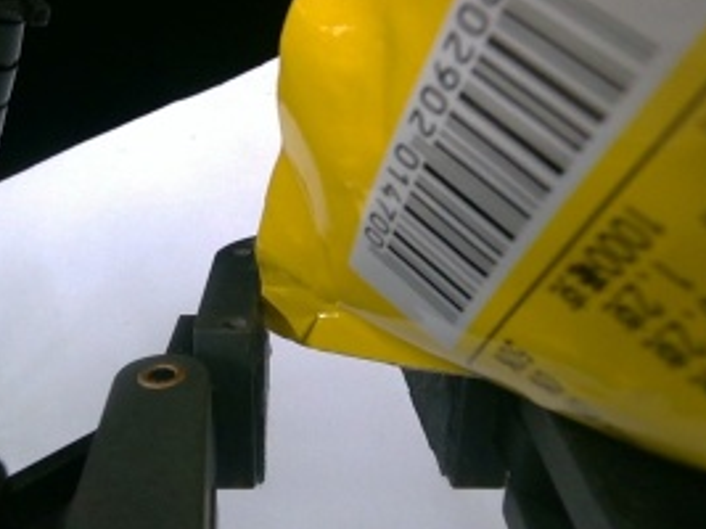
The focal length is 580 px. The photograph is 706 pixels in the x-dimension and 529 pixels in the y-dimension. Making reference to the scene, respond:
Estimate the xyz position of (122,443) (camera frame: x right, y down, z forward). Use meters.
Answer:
(-0.024, 0.019, 0.059)

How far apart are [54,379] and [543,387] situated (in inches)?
10.36

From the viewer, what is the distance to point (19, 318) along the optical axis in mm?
294

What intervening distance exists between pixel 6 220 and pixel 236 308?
0.343 metres

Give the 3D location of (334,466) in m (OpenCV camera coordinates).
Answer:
(-0.008, 0.077, 0.220)

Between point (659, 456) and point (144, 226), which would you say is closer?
point (659, 456)

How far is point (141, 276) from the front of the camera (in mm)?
301

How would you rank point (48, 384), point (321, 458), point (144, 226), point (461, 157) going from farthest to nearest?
point (144, 226), point (48, 384), point (321, 458), point (461, 157)

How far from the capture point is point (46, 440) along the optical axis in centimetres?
24.2

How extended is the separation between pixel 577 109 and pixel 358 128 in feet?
0.081

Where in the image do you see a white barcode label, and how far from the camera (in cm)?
(524, 109), 5.1 cm

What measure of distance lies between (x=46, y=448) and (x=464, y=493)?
0.577ft

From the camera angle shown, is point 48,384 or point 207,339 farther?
point 48,384

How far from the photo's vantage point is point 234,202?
33.1 cm

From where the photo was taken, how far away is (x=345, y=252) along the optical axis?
7.4cm

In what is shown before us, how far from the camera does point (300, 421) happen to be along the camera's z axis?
9.21 inches

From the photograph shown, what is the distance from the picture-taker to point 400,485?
0.212 metres

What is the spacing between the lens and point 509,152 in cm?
5.3
